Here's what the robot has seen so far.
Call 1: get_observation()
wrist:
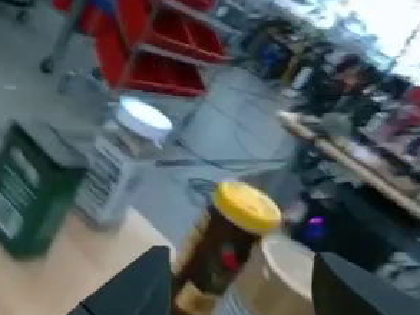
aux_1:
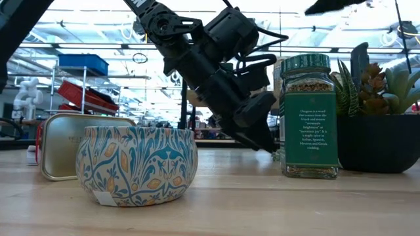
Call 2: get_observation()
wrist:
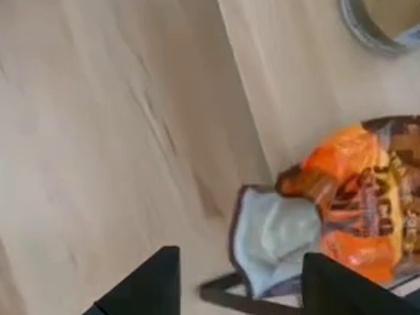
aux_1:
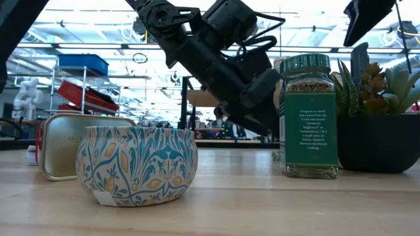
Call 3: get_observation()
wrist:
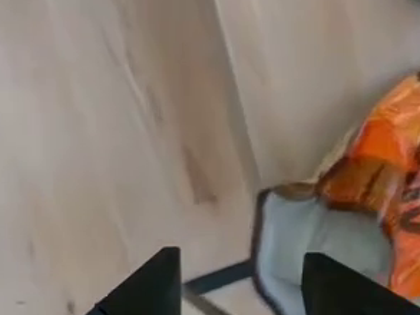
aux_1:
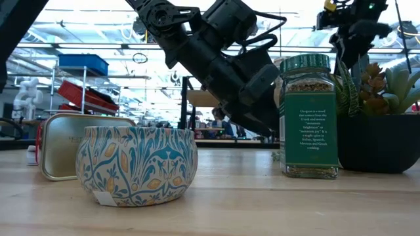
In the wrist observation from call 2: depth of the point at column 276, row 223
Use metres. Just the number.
0.19

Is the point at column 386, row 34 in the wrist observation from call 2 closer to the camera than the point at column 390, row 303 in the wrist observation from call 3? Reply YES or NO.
NO.

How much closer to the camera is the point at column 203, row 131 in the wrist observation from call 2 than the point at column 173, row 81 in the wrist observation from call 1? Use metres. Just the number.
3.20

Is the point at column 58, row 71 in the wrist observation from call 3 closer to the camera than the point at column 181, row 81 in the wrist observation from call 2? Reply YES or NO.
YES.

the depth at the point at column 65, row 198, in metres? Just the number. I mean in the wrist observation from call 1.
0.31

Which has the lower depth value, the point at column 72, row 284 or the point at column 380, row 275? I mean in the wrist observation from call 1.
point at column 72, row 284

